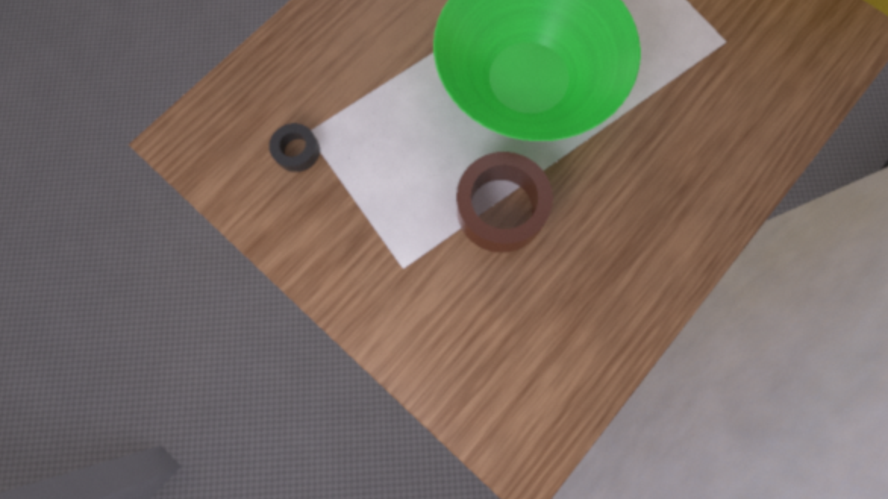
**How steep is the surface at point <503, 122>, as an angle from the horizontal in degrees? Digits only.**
43

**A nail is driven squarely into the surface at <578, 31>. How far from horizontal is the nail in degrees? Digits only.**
47

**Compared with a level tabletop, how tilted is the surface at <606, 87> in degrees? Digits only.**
43

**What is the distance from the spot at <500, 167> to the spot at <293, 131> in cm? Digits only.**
25.9

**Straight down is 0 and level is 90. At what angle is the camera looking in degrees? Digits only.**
13

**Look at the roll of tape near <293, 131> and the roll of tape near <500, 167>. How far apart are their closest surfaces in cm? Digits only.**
18.3

